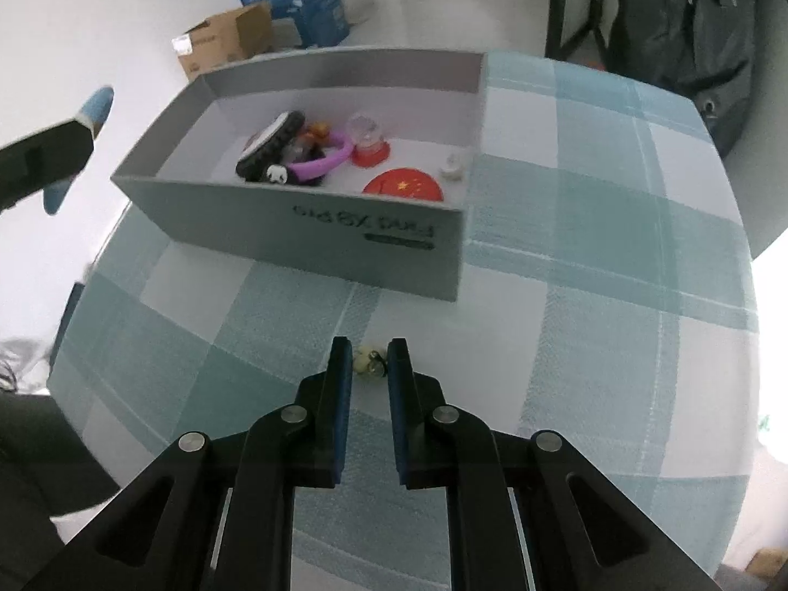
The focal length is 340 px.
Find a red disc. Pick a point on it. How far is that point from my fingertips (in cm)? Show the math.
Where the fingertips would meet: at (372, 353), depth ≈ 12.9 cm
Red disc: at (414, 183), depth ≈ 16.3 cm
Forward = object depth - fingertip depth = 16.3 - 12.9 = 3.4 cm
Right of the fingertips ≈ 2.1 cm
Down from the fingertips ≈ -7.5 cm
Distance = sqrt(forward^2 + right^2 + down^2) = sqrt(3.4^2 + 2.1^2 + (-7.5)^2) = 8.5 cm
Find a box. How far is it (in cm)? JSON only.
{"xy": [241, 33], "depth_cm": 68.6}
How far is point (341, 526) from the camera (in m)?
0.100
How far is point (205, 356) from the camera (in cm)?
14.9
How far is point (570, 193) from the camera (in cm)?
15.2
